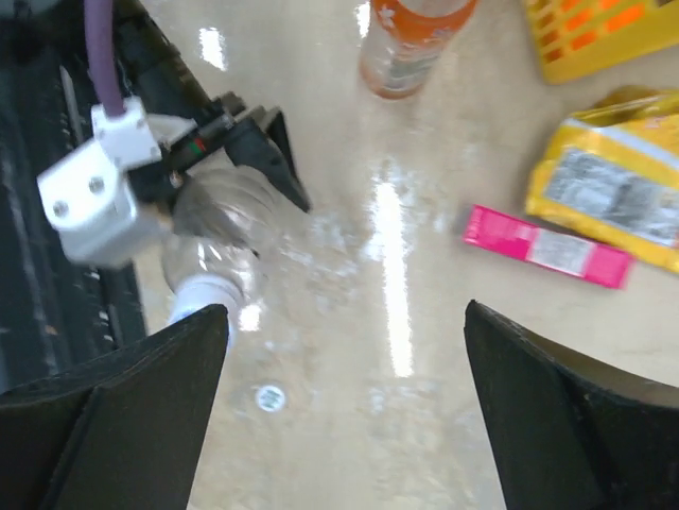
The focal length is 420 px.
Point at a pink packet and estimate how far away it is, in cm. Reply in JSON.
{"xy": [595, 262], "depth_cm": 39.3}
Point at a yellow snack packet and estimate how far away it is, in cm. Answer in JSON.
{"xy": [605, 181], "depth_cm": 37.8}
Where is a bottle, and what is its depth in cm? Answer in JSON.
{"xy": [411, 31], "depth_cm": 23.8}
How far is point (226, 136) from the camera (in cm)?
22.0
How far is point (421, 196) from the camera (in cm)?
41.4
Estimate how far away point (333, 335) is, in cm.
43.2
